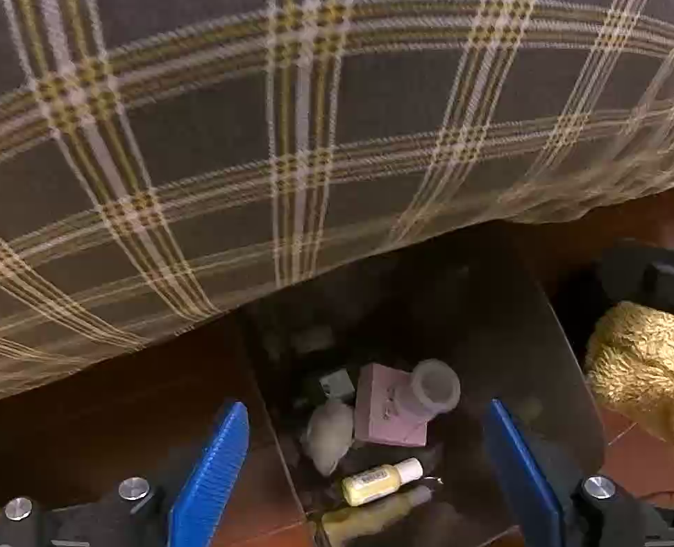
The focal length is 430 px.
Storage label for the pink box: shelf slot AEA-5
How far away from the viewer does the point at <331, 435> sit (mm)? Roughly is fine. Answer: around 381 mm
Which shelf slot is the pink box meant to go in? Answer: Slot AEA-5
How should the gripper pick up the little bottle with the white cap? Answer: Grip it gently around the middle of its body and avoid pulling on the cap.
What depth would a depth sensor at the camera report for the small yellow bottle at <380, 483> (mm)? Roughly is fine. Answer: around 362 mm
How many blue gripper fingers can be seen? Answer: There are two blue gripper fingers.
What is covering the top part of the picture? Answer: A plaid cloth
